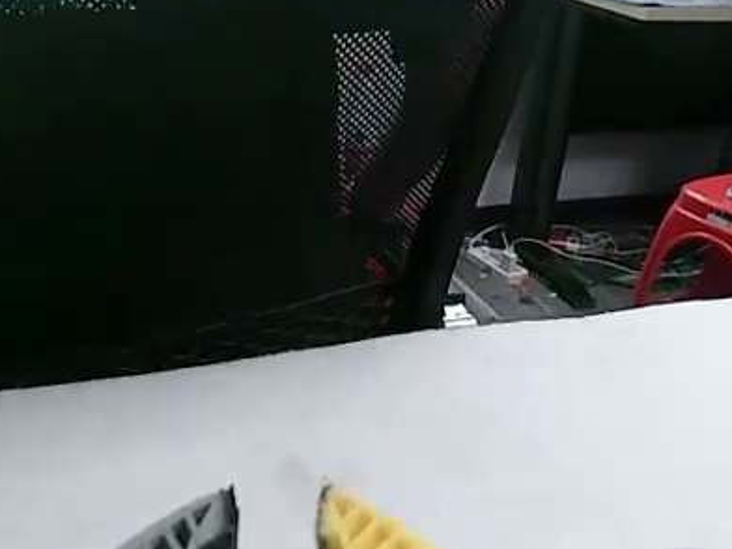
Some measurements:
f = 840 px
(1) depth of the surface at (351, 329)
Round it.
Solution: 62 cm
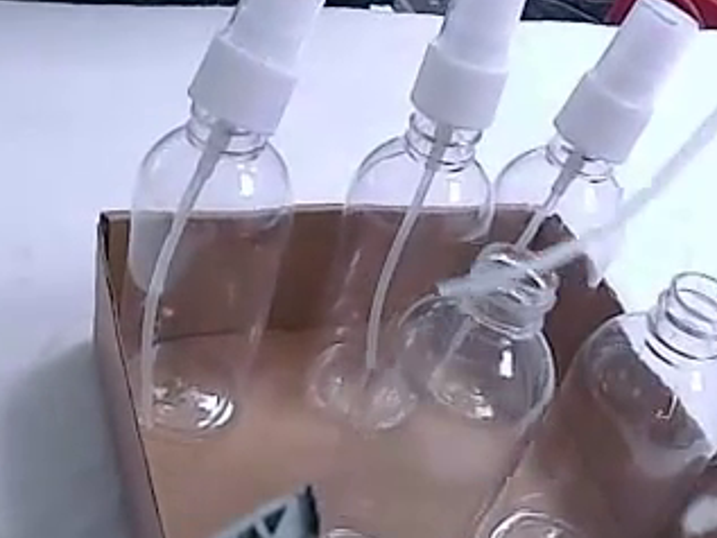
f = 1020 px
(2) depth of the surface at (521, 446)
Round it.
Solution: 26 cm
